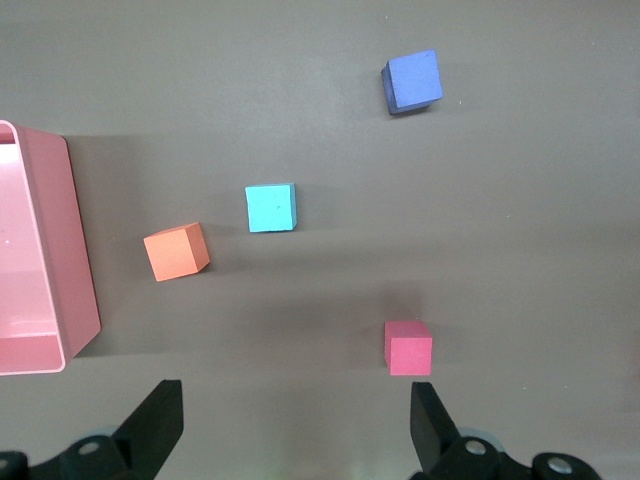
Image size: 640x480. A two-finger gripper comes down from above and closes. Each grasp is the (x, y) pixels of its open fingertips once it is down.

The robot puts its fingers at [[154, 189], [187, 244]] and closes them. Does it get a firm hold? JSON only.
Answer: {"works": false, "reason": "finger_hits_object"}

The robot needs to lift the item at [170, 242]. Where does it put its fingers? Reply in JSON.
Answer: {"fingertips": [[175, 220], [187, 280]]}

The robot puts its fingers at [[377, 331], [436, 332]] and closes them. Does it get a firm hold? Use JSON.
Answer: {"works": true}

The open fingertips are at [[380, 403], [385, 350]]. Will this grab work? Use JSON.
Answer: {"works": false, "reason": "finger_hits_object"}

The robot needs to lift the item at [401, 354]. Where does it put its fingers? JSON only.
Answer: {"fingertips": [[380, 359], [424, 320]]}

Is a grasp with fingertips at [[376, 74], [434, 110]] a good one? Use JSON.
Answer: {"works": true}

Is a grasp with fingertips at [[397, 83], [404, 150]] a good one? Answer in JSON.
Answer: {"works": false, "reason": "finger_hits_object"}

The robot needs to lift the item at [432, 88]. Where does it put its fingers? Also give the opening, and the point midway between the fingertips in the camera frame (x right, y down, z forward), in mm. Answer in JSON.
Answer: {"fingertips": [[410, 48], [415, 117]], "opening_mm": 87, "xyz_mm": [117, -209, 501]}

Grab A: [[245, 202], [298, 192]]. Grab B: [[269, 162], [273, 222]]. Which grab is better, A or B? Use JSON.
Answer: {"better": "A", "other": "finger_hits_object"}

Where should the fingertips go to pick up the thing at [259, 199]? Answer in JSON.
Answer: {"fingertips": [[244, 207], [300, 204]]}

